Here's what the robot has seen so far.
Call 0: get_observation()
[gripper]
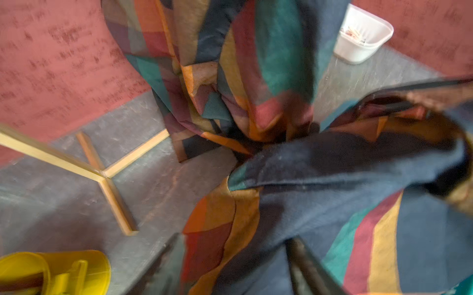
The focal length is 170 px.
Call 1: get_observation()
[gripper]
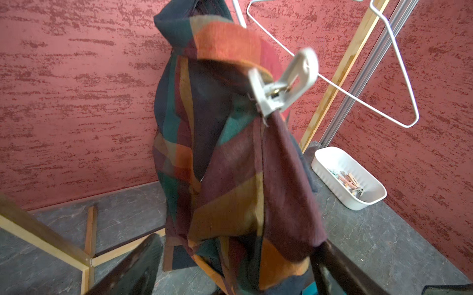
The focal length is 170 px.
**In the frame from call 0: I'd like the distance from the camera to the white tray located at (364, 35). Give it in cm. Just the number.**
57.1

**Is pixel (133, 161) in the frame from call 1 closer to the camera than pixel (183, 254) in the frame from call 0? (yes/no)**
no

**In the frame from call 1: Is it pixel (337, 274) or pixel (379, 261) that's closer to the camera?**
pixel (337, 274)

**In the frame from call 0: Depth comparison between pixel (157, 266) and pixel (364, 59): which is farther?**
pixel (364, 59)

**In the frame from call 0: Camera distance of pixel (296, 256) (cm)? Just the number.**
7.7

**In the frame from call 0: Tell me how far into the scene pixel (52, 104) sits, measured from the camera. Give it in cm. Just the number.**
37.9

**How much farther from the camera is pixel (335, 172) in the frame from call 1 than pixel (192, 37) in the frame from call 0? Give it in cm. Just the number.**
56.0

